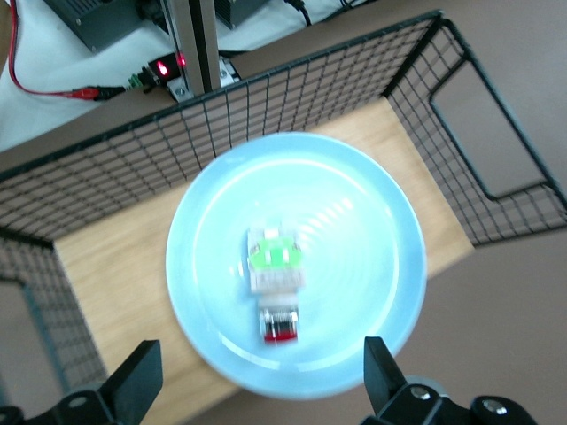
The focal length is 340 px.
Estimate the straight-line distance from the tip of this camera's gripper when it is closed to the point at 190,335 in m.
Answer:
0.080

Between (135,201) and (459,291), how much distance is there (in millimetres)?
402

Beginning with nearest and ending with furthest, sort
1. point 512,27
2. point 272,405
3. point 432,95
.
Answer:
point 432,95 → point 272,405 → point 512,27

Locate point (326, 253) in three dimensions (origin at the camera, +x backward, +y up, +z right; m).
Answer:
(-0.263, -0.028, 0.031)

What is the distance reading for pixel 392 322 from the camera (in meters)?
0.251

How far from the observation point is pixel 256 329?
0.243 meters

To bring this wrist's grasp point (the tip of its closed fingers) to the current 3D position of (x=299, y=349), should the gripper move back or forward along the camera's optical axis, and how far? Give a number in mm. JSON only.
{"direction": "forward", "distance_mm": 80}

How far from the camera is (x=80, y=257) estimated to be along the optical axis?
24.0 centimetres

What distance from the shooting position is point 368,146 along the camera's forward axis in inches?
11.49

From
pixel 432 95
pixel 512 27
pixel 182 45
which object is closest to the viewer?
pixel 432 95

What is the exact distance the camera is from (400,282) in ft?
0.861

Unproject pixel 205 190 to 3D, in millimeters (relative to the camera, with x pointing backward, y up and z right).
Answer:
(-248, 19, -59)

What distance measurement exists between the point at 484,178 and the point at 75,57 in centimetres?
58.4

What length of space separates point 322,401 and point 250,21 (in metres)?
0.517

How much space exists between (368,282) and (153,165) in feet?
0.578

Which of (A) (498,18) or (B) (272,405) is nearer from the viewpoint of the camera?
(B) (272,405)

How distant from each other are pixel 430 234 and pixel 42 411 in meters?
0.421

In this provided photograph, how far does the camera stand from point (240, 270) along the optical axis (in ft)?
0.822

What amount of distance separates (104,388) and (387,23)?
57.5cm

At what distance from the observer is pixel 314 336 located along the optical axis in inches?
9.80

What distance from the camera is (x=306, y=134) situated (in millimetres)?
264

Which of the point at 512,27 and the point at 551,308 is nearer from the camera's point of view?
the point at 551,308

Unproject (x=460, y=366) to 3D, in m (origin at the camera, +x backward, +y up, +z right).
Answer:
(-0.424, -0.187, 0.217)

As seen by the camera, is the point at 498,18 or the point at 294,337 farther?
the point at 498,18

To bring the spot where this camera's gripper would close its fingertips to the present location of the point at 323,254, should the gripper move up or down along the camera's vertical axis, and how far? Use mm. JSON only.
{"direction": "up", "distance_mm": 33}

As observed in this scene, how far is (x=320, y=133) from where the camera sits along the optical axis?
0.944 feet

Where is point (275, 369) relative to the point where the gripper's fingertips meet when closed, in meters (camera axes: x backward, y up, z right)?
(-0.072, -0.043, 0.003)
